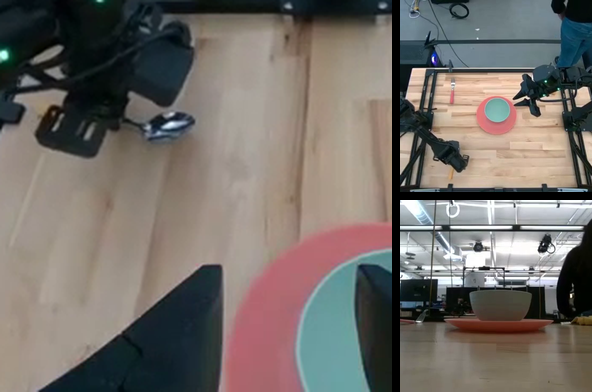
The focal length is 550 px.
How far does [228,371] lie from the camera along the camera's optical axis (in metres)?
0.437

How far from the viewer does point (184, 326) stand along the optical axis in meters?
0.077

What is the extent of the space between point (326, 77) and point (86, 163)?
273 mm

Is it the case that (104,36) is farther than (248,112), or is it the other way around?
(248,112)

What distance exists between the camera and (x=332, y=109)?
56.4 cm

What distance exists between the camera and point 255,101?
0.585m

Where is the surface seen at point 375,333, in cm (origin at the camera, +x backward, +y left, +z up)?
(-9.2, -3.1, -2.4)

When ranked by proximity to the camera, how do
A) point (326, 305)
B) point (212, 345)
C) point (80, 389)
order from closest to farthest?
point (80, 389), point (212, 345), point (326, 305)

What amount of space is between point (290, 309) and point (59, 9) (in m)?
0.298

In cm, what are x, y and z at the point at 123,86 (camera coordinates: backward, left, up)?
(-46.9, 6.0, 9.3)

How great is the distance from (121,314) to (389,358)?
41.7cm

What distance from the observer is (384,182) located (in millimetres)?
510

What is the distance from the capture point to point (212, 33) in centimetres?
64.8

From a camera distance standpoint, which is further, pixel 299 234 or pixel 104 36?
pixel 299 234

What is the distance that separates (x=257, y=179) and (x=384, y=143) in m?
0.133

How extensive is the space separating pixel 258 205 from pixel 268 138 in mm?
80

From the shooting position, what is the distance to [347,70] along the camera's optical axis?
58.8cm

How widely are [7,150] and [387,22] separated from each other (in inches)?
17.63

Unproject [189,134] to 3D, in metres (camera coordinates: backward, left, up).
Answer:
(-0.576, 0.005, 0.064)

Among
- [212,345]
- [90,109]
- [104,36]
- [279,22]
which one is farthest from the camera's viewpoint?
[279,22]

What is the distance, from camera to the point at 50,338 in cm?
48.4

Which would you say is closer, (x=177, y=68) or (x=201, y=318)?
(x=201, y=318)

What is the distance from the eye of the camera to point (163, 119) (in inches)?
22.20
